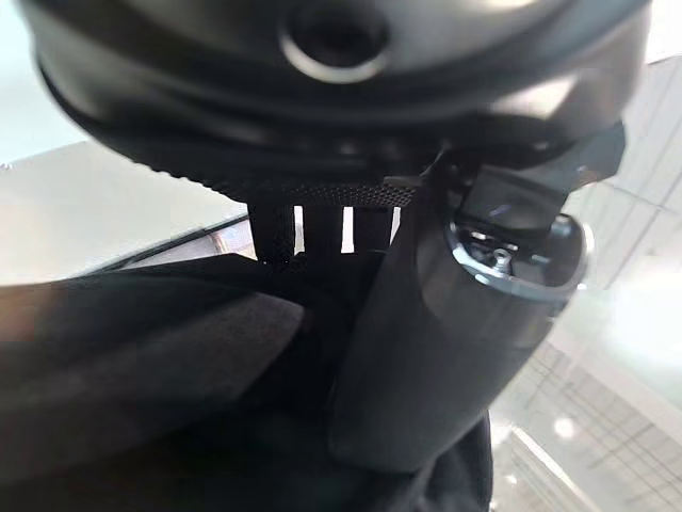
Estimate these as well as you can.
Seen from the camera, point (557, 301) lies at a depth of 2.5 in.
From the lens, point (104, 431) is about 3.8 in away.
The depth of point (28, 369) is 4.0 in.
